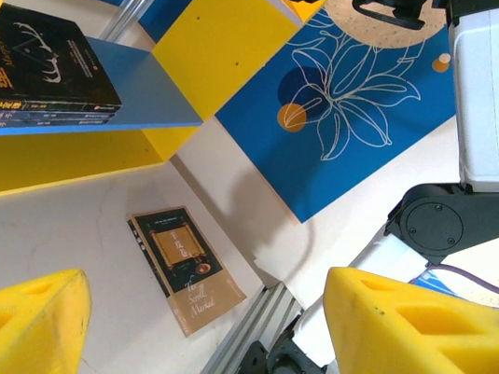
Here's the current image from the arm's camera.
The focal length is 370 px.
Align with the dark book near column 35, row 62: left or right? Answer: Left, as far as I can tell.
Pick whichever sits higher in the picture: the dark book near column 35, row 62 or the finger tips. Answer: In the picture, the dark book near column 35, row 62 appears higher than the finger tips.
